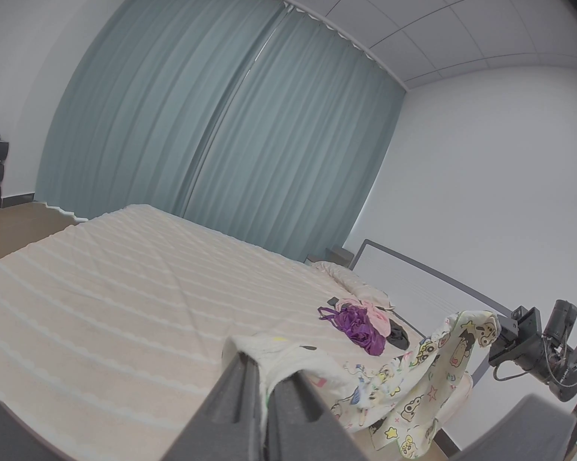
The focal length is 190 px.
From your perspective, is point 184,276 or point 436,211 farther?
point 436,211

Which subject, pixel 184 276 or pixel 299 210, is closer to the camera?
pixel 184 276

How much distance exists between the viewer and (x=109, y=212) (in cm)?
125.8

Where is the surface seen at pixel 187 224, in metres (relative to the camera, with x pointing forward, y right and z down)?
(1.194, -0.678, -0.050)

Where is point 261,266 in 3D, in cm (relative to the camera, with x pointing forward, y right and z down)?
(109.6, -15.6, 20.6)

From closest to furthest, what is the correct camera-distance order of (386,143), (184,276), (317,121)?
(184,276)
(317,121)
(386,143)

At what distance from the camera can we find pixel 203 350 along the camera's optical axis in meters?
0.332

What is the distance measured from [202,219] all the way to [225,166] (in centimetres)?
50.1

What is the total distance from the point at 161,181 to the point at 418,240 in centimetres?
218.7

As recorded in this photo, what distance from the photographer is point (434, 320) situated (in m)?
1.081

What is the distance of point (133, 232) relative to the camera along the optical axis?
2.214 ft

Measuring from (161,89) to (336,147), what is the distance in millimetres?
1709

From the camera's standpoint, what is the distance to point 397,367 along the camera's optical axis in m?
0.183

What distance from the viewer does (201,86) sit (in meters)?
1.332

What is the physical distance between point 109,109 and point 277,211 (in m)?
1.809

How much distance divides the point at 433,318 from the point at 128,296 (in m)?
1.633

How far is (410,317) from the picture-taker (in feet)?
4.046

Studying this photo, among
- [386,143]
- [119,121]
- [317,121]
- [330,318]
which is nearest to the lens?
[330,318]

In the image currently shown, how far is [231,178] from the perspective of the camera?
161.5 centimetres

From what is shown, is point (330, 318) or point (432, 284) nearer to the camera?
point (330, 318)

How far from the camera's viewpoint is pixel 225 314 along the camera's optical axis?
497mm

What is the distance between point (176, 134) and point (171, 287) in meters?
1.425

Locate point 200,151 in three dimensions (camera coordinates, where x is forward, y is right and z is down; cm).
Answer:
(146.7, -72.0, -67.5)
